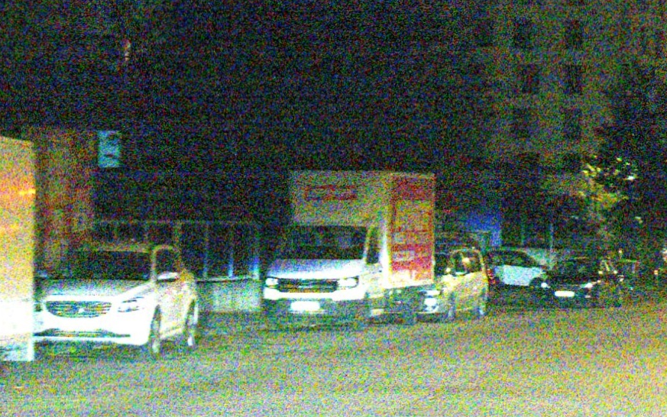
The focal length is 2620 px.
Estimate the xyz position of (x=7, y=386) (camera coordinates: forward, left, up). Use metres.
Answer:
(27.74, 3.46, -1.87)

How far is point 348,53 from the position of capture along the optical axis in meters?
61.6

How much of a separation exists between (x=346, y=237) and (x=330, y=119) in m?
7.15

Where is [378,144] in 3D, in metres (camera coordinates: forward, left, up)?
(60.02, -1.04, 1.46)

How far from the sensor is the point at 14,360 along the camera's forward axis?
2772cm

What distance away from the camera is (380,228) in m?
52.4

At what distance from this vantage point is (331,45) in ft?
206

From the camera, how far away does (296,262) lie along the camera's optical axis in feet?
170

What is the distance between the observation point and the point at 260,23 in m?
60.1

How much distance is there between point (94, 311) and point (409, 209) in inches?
701

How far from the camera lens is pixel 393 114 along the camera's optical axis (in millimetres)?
60379

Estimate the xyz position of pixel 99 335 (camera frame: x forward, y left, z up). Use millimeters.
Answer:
(36306, 3245, -1752)

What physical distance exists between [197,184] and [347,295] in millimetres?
9486

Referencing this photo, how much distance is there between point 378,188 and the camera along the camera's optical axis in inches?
2083

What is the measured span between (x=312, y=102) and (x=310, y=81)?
89 centimetres

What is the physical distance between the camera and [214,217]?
58977 millimetres

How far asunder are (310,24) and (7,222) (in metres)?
38.0

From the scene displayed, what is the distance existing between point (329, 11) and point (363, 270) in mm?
10494
